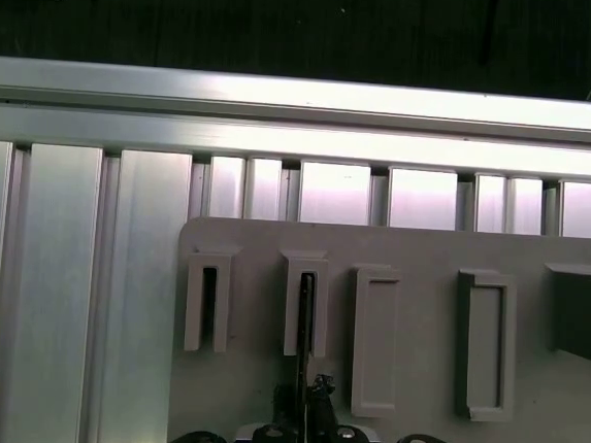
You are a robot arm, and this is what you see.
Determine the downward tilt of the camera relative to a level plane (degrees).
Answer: Approx. 84°
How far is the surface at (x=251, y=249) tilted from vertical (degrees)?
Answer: Approx. 89°
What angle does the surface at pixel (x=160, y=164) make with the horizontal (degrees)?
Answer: Approx. 0°
